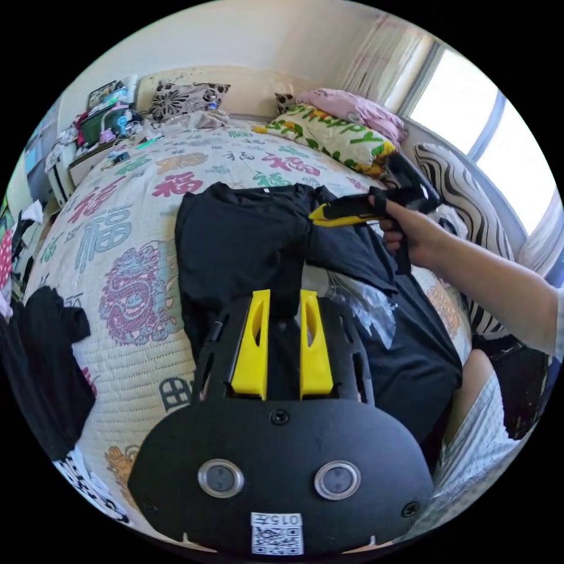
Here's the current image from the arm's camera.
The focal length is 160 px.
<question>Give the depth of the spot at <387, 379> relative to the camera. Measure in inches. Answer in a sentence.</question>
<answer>From the lens, the spot at <387, 379> is about 8.5 inches away.</answer>
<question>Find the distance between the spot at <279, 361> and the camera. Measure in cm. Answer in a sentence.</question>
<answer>The estimated depth of the spot at <279, 361> from the camera is 19.4 centimeters.</answer>
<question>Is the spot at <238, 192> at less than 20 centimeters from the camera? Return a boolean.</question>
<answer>false</answer>
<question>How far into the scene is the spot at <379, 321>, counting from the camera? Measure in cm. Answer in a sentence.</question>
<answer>The spot at <379, 321> is at a depth of 26.4 centimeters.</answer>
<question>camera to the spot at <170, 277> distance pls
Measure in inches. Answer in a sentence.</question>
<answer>Along the camera's viewing axis, the spot at <170, 277> is 8.5 inches out.</answer>
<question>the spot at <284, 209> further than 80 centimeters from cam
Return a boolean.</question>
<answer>false</answer>
